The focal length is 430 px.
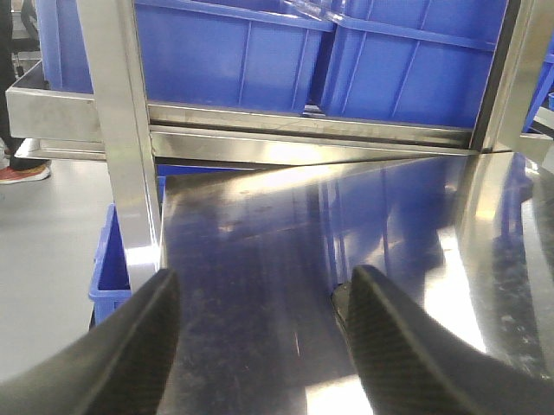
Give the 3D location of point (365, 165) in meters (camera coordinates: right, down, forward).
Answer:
(0.164, -0.038, 0.712)

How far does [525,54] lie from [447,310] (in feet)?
1.600

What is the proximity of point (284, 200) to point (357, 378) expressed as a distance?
292mm

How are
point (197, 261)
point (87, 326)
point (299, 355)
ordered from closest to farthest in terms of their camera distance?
point (299, 355), point (197, 261), point (87, 326)

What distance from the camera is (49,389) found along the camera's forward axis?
63 mm

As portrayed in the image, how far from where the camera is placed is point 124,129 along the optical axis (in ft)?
1.985

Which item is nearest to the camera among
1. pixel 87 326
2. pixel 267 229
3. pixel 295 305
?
pixel 295 305

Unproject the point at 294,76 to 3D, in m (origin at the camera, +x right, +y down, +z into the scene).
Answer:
(0.050, -0.203, 0.775)

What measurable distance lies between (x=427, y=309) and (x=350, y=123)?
39.9 centimetres

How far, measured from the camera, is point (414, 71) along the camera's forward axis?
0.767m

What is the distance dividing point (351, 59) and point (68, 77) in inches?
18.42

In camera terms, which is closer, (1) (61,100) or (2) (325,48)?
(1) (61,100)

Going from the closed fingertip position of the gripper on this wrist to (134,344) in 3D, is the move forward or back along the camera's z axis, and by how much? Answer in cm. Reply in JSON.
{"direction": "back", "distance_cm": 4.1}

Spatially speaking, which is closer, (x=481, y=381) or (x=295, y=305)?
(x=481, y=381)

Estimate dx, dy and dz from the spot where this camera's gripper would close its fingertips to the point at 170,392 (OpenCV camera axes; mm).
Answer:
(-74, 127, 210)

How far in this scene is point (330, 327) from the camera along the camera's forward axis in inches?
15.44

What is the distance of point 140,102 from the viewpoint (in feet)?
1.953

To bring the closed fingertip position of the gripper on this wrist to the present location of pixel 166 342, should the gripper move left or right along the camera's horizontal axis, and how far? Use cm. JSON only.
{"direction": "left", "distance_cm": 2.4}

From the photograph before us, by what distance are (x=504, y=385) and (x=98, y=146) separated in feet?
2.210

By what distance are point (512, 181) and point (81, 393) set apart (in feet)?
2.402

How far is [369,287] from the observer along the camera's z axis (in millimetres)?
103

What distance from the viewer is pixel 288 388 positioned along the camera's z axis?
336 mm

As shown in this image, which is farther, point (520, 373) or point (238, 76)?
point (238, 76)

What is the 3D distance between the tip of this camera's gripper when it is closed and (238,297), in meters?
0.314

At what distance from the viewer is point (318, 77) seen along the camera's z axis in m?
0.785

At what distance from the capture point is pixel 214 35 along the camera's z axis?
70.9 centimetres

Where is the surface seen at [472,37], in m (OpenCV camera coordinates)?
(0.357, -0.264, 0.751)
